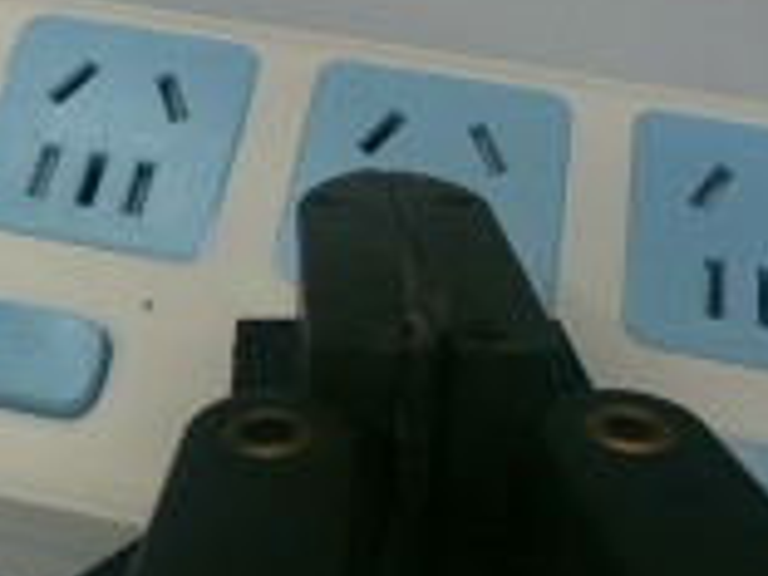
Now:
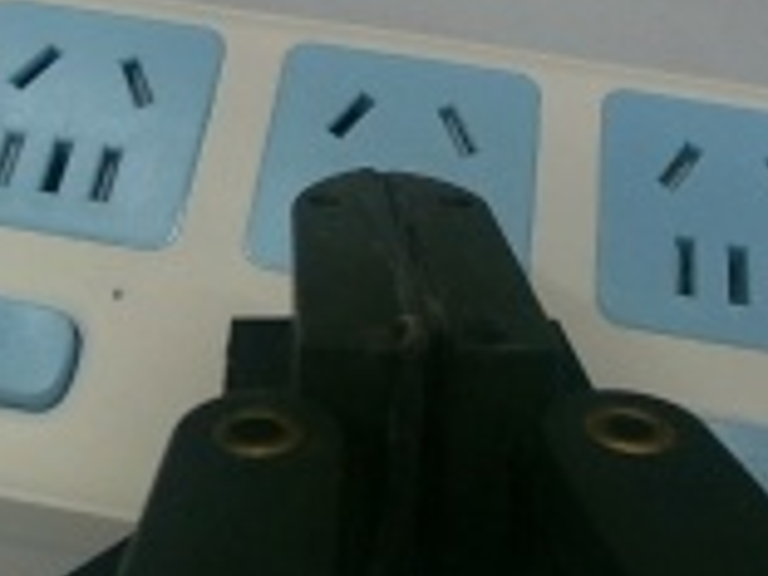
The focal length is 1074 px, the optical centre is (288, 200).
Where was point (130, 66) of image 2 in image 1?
[166, 82]
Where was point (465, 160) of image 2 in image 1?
[493, 177]
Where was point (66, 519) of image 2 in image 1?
[94, 525]
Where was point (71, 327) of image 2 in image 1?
[102, 337]
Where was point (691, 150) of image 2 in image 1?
[724, 171]
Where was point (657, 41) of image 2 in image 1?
[695, 61]
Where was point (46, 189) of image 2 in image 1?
[81, 202]
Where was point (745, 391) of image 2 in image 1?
out of view
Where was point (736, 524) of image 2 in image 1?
on the gripper
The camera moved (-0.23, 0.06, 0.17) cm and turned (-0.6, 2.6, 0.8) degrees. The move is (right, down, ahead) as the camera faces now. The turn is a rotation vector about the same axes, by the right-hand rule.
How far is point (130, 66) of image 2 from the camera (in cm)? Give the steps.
In image 1: (166, 82)
Lens distortion: small
Without the rotation = (166, 82) rotated by (0.6, -2.6, -0.8) degrees = (114, 72)
Parallax in x = 114 - 130 = -16 px
Pixels from centre = 114 - 288 = -174 px
Depth = (focal length · move right - pixels from centre · move ahead) / parallax = (1074 · (-0.23) - (-174) · 0.17) / (-16) = (-247.02 - (-29.58)) / (-16) = -217.44 / (-16) = 13.6 cm
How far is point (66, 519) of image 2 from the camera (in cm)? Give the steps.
In image 1: (94, 525)
Lens distortion: small
Without the rotation = (94, 525) rotated by (0.6, -2.6, -0.8) degrees = (48, 519)
Parallax in x = 48 - 66 = -18 px
Pixels from centre = 48 - 288 = -240 px
Depth = (focal length · move right - pixels from centre · move ahead) / parallax = (1074 · (-0.23) - (-240) · 0.17) / (-18) = (-247.02 - (-40.8)) / (-18) = -206.22 / (-18) = 11.5 cm
